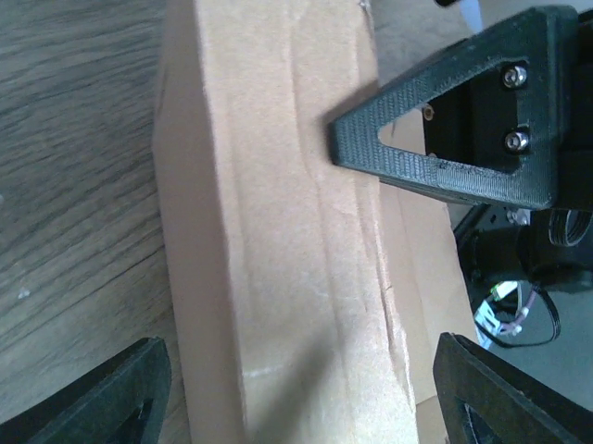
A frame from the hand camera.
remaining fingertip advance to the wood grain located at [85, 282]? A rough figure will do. It's 13 centimeters.
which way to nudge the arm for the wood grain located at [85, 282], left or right I'd say left.
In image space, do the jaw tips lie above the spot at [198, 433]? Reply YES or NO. YES.
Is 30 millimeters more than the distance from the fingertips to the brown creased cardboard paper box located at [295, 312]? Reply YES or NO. YES
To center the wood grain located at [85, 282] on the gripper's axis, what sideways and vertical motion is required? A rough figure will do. Go 14 centimeters to the left and 6 centimeters down.
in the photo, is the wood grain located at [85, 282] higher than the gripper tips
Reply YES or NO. YES.
